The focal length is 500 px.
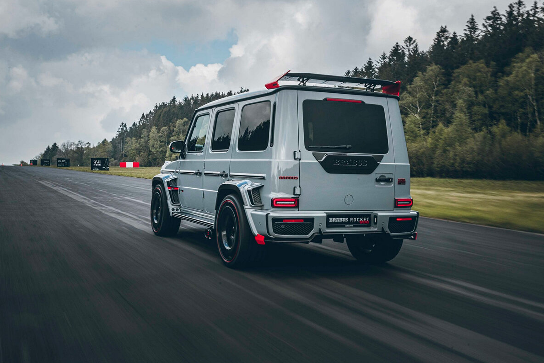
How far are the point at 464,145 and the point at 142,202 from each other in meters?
37.6

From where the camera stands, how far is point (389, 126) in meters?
6.37

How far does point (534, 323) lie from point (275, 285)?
2.55 meters

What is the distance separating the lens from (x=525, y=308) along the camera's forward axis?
4782mm

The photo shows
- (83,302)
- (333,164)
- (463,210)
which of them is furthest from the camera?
(463,210)

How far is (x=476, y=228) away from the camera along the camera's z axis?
37.6ft

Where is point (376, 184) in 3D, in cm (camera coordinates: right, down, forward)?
(129, 3, 621)

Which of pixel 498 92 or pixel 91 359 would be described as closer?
pixel 91 359

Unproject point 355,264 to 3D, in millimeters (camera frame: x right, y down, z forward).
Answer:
(1138, 1141, 6852)

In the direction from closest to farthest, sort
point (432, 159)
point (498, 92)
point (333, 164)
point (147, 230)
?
point (333, 164) < point (147, 230) < point (432, 159) < point (498, 92)

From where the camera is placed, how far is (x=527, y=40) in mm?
59458

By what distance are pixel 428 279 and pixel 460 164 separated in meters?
37.8

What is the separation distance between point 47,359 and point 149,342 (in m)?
0.70

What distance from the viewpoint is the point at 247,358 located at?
11.3 feet

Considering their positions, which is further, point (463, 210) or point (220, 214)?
point (463, 210)

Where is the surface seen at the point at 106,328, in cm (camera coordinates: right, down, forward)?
(-133, 119, 403)

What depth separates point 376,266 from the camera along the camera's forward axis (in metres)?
6.77

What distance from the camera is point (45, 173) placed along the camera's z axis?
4949cm

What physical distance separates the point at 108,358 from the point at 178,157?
546 centimetres

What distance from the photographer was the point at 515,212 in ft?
52.0

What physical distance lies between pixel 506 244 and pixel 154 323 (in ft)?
23.1

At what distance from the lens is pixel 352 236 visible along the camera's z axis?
6168 mm

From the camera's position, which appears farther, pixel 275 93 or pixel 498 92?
pixel 498 92
